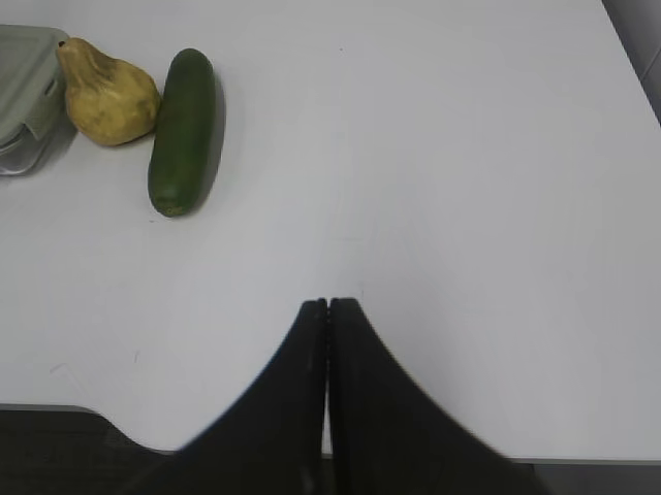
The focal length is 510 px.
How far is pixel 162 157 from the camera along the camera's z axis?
389mm

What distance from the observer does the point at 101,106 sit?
40.2cm

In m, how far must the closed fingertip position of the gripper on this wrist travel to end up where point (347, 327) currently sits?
0.02

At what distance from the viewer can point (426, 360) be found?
0.34 m

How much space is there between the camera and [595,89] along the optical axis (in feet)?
1.60

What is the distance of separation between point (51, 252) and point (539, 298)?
363mm

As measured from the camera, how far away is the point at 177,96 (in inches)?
16.86

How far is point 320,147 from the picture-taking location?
446 mm

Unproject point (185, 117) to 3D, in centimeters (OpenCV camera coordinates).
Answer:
(-12.0, -9.1, 41.3)

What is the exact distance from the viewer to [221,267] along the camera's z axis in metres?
0.38

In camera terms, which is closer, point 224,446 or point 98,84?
point 224,446

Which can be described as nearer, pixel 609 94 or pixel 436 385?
pixel 436 385

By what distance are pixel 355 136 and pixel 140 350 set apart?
24.9 centimetres

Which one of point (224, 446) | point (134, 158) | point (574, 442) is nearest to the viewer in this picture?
point (224, 446)

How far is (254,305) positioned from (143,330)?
77 millimetres

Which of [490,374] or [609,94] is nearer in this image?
[490,374]

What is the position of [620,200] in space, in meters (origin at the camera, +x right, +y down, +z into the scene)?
(0.233, -0.023, 0.414)

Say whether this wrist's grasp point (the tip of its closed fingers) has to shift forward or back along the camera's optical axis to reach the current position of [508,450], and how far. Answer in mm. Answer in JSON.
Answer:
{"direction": "forward", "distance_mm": 189}

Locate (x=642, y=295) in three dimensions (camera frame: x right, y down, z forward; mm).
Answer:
(222, 48, 367)

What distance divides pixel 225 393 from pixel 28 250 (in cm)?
19.4

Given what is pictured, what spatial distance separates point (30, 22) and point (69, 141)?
196mm

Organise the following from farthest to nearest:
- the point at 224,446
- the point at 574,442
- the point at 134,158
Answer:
the point at 134,158
the point at 574,442
the point at 224,446

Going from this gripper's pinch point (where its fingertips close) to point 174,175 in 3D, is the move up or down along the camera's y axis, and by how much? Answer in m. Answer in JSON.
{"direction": "up", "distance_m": 0.065}

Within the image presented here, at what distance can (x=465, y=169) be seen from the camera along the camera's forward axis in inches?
17.05

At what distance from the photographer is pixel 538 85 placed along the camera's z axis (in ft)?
1.61

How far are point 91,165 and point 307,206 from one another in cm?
18.9

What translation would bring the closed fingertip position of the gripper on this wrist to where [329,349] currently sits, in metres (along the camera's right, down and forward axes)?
(0.001, -0.002, -0.023)
